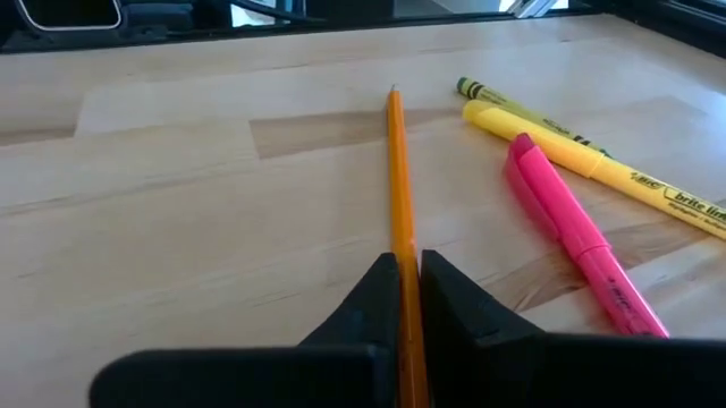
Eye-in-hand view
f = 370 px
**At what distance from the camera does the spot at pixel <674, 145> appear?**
23.4 centimeters

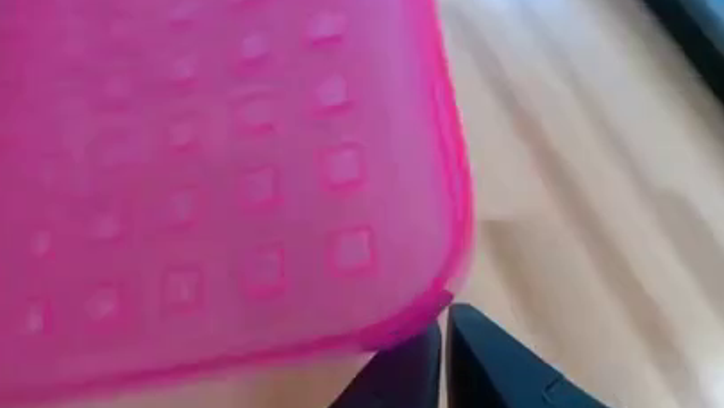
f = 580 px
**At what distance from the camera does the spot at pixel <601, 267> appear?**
22.1 centimeters

